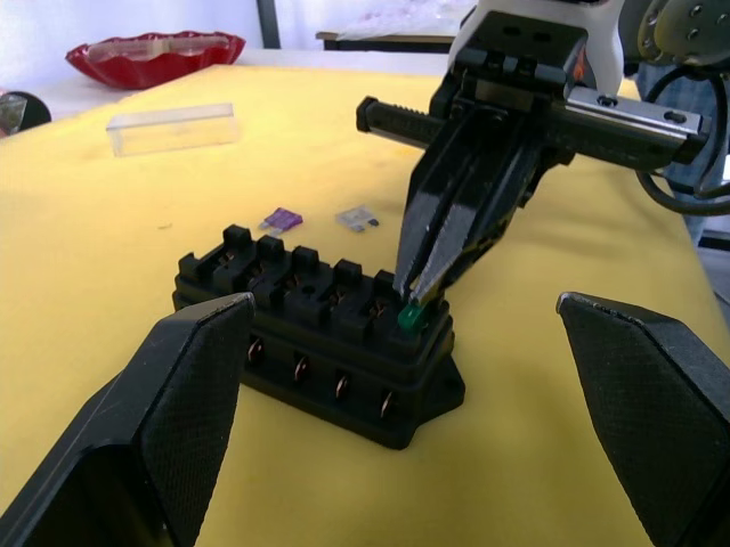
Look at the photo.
**For this image, is the camera closer to the point at 705,378 or not, when compared with the green fuse @ 406,316? Yes or no?**
Yes.

**For this image, is the camera closer to the point at 618,37 or not, when compared with the point at 595,349? Yes or no?**
No.

**For this image, is the camera closer to the point at 508,530 or not, when compared with the point at 430,427? Yes or no?**
Yes.

